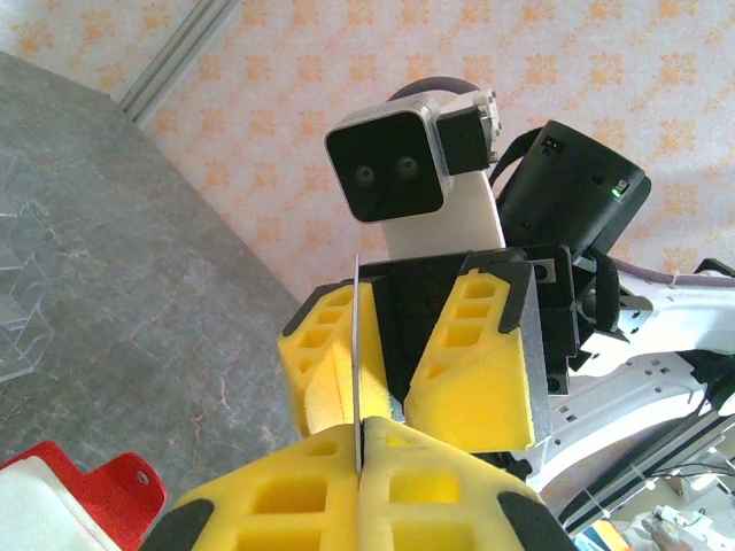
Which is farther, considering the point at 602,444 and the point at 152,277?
the point at 152,277

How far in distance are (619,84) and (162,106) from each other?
2.585 ft

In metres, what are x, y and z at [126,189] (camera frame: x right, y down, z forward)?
(-0.304, -0.112, 0.580)

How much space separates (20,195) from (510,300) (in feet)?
1.51

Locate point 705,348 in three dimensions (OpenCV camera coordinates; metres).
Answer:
(0.287, 0.060, 0.374)

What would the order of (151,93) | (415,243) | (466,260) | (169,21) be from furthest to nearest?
(151,93) → (169,21) → (415,243) → (466,260)

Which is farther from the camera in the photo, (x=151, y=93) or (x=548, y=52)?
(x=151, y=93)

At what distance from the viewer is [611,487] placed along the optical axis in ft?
2.13

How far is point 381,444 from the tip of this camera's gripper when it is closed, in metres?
0.02

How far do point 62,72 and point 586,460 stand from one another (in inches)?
39.85

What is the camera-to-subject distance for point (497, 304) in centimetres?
13.5

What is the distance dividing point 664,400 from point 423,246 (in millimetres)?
345

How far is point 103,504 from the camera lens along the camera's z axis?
0.25m

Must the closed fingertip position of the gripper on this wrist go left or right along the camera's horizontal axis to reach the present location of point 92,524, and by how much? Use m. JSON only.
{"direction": "left", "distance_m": 0.145}

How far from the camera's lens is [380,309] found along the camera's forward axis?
17.9 centimetres

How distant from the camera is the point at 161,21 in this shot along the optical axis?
2.508 ft

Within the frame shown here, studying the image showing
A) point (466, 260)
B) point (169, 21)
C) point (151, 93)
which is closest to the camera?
point (466, 260)

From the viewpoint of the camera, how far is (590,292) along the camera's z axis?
0.897ft

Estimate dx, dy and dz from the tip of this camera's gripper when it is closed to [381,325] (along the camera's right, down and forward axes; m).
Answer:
(0.007, -0.016, 0.084)

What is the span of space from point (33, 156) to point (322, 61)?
477 mm

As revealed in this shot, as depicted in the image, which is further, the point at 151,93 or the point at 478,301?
the point at 151,93

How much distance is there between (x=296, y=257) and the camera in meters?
0.80

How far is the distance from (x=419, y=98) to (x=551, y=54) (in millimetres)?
655

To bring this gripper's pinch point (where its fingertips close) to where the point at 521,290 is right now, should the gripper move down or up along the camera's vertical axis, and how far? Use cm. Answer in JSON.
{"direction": "up", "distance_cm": 3.0}

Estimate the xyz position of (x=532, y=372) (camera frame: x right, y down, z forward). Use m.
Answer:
(0.048, 0.027, 0.126)

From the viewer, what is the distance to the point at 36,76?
630mm

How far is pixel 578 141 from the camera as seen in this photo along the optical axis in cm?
22.0
